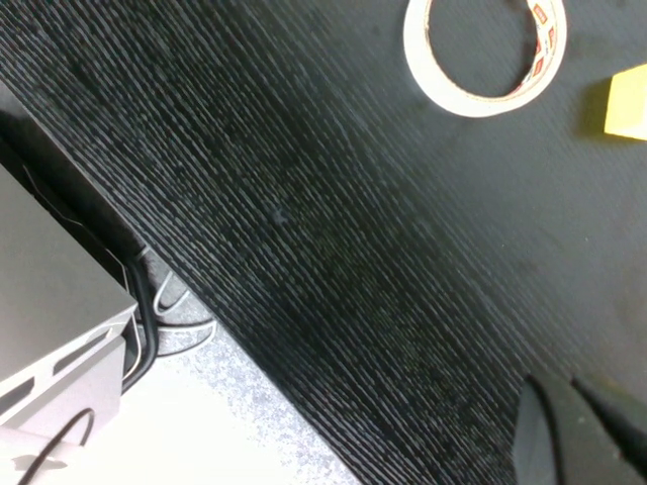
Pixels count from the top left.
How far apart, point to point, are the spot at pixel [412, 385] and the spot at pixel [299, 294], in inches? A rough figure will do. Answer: 4
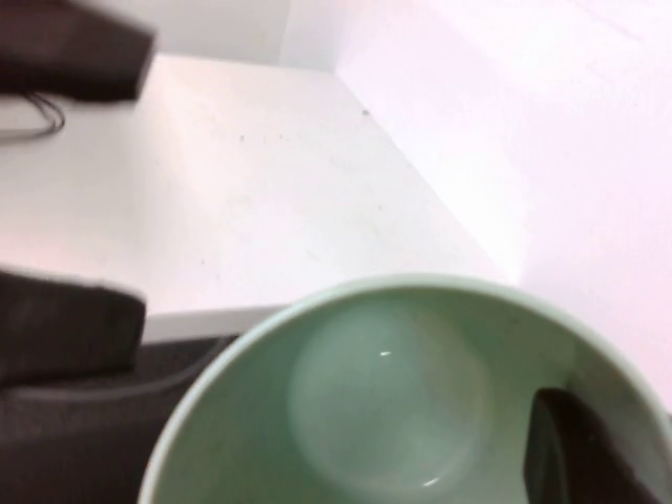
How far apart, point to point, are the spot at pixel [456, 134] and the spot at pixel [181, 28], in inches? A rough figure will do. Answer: 16
